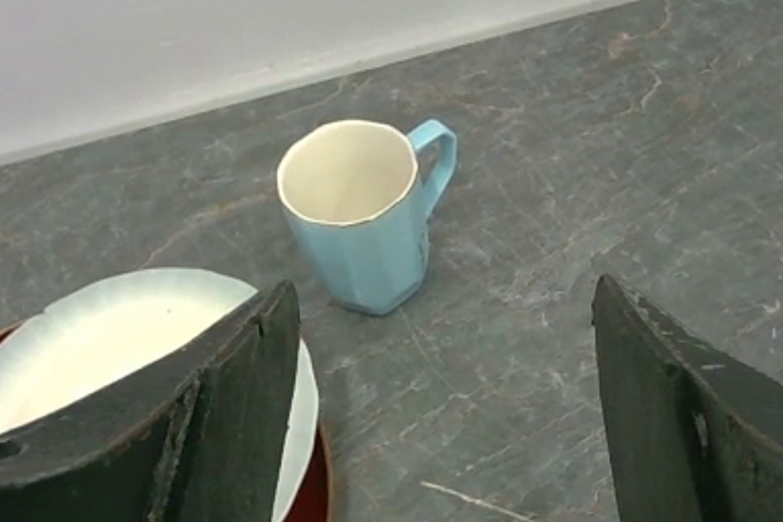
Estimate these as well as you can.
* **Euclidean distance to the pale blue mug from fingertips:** 0.357 m.
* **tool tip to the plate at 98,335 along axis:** 0.158 m.
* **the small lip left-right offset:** Left: 0.088 m.
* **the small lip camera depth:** 0.443 m.
